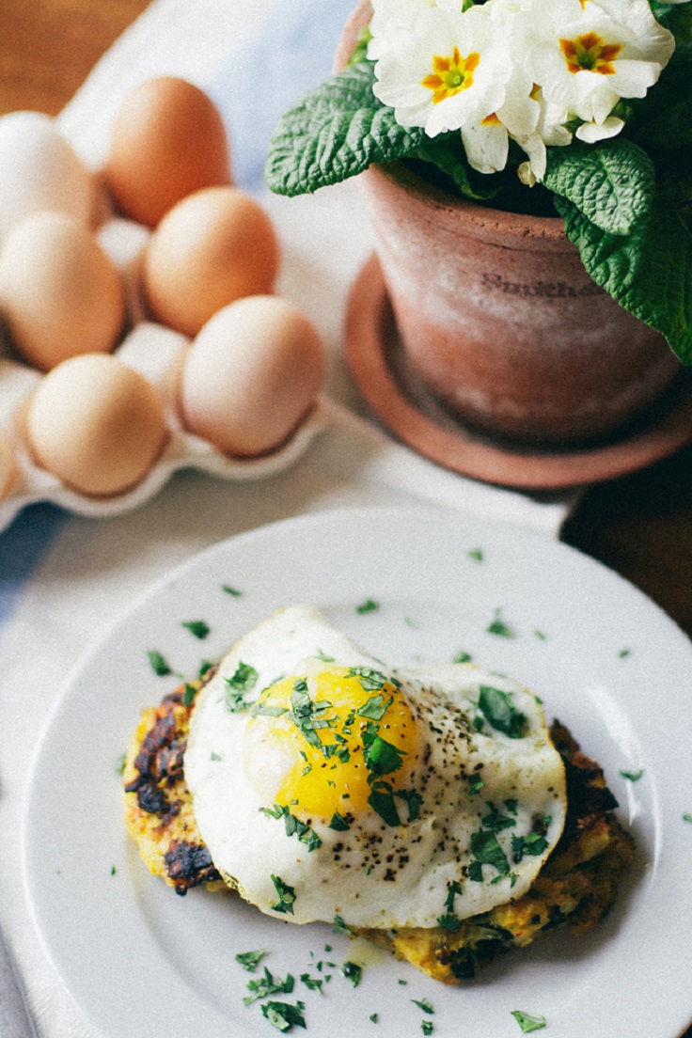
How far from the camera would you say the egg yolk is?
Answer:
441 mm.
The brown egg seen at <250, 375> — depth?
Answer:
535 mm.
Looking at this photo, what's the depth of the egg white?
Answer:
444 mm.
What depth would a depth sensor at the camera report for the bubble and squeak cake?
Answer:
441 mm.
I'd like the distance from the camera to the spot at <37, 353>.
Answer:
560 mm.
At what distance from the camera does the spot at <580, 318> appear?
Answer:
485 mm.
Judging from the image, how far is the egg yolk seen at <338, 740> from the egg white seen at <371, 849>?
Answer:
31 mm.
